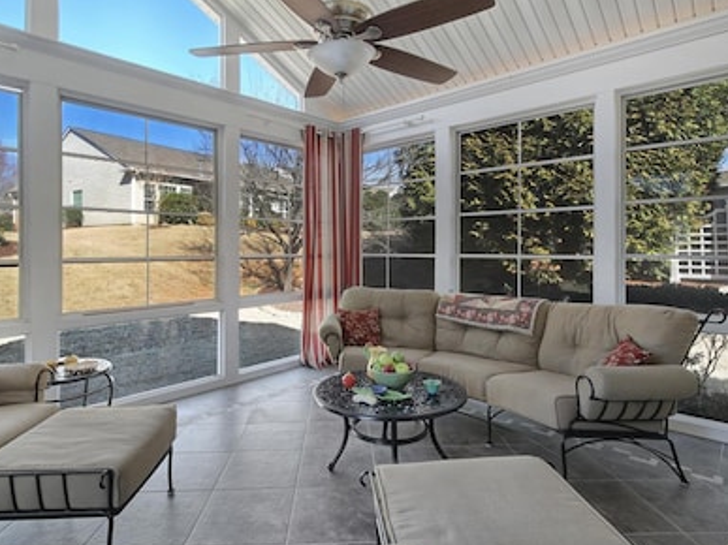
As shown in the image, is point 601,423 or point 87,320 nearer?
point 601,423

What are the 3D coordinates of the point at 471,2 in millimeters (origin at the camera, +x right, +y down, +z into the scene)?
(475, -1213, 2020)

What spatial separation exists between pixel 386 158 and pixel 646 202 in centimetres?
267

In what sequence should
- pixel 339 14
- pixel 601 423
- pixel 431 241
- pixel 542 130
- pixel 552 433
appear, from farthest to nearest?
pixel 431 241, pixel 542 130, pixel 552 433, pixel 601 423, pixel 339 14

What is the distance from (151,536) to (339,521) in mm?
851

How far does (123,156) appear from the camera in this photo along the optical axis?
148 inches

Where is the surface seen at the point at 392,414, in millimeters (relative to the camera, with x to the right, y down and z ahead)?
(137, 713, 2401)

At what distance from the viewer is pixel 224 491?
8.21 ft

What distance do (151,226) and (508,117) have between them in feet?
11.0

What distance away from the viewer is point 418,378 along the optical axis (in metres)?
3.07

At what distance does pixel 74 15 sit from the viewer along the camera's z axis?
132 inches

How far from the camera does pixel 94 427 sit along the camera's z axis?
2077 millimetres

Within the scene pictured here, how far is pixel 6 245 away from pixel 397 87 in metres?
3.66

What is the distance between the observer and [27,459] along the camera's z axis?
1.77 meters

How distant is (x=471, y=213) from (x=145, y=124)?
10.2ft

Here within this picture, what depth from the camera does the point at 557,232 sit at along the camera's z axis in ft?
13.2

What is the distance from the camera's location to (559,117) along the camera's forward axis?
13.0ft

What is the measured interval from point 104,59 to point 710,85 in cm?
445

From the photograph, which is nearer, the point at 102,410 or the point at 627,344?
the point at 102,410

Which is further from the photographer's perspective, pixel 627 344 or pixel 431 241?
pixel 431 241

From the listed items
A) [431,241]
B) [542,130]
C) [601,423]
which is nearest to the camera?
[601,423]

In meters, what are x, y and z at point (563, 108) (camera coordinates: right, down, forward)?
(1.67, -1.40, 3.89)

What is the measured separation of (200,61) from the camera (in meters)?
4.15
